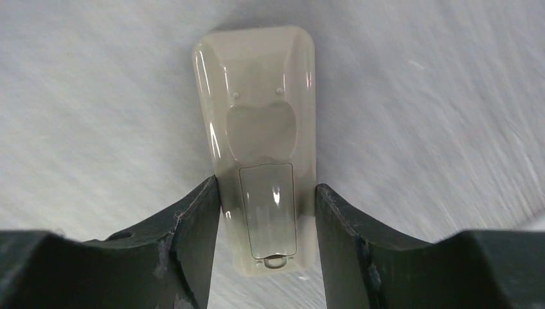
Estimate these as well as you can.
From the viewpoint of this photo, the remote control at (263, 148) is 12.7 cm away.
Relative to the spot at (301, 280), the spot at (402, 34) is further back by 5.6 cm.
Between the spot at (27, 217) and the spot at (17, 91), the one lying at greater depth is the spot at (27, 217).
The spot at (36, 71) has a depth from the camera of 12.4 cm.
